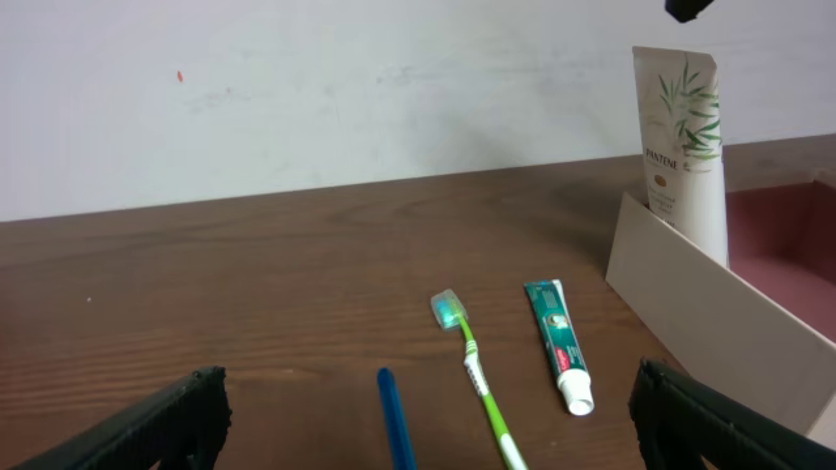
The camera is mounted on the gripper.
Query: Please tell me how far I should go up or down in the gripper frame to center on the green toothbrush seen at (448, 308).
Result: down by 14.3 cm
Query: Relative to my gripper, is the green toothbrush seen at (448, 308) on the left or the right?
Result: right
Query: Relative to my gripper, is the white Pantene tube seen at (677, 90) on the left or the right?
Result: right
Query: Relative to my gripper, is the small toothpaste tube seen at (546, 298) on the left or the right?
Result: right
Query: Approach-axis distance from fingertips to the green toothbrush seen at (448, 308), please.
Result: 22.8 cm
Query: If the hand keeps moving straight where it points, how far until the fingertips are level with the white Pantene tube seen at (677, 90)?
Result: 21.9 cm
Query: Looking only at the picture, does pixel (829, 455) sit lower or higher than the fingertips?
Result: lower
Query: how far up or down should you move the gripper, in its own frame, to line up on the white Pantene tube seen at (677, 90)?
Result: up by 3.6 cm
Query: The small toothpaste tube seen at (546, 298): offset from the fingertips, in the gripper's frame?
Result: right by 10.5 cm; down by 13.2 cm; forward by 22.7 cm
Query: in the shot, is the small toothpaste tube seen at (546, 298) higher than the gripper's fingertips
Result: yes
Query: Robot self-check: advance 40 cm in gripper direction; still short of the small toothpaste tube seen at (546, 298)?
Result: no
